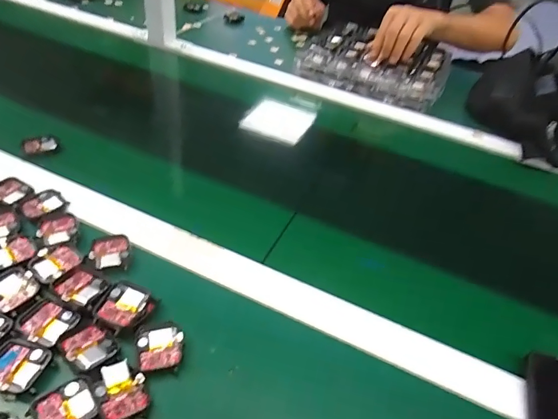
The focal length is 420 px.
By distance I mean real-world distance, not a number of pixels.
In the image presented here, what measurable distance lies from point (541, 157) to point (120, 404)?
667 mm

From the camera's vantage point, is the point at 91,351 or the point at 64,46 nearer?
the point at 91,351

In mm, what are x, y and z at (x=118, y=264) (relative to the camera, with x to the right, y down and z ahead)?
(-158, 54, 416)

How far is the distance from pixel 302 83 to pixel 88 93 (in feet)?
2.825

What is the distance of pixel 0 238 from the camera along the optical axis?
421 mm

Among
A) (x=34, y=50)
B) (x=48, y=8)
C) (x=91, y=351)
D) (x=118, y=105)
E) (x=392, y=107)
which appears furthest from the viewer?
(x=118, y=105)

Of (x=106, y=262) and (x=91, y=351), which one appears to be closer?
(x=91, y=351)

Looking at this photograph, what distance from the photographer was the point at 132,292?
381 millimetres

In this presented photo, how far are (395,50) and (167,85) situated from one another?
47.6cm

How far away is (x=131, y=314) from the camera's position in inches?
14.42

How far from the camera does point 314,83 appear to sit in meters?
0.784

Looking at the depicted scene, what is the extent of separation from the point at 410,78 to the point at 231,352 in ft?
2.031

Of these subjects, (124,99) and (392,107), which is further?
(124,99)

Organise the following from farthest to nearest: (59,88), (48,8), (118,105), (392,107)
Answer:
1. (118,105)
2. (59,88)
3. (48,8)
4. (392,107)

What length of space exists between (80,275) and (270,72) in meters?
0.548

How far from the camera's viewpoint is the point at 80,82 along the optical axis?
4.287 ft

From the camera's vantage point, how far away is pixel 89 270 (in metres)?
0.401

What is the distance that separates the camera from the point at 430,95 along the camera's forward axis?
2.472 ft

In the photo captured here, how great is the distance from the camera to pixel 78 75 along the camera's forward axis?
1287mm

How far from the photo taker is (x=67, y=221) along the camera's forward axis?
45.0 cm

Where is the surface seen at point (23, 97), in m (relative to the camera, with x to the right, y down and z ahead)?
(-0.746, -0.328, 1.241)

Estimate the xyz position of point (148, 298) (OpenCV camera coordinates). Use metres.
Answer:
(-0.117, 0.080, 0.382)

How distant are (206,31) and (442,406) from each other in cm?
86.5
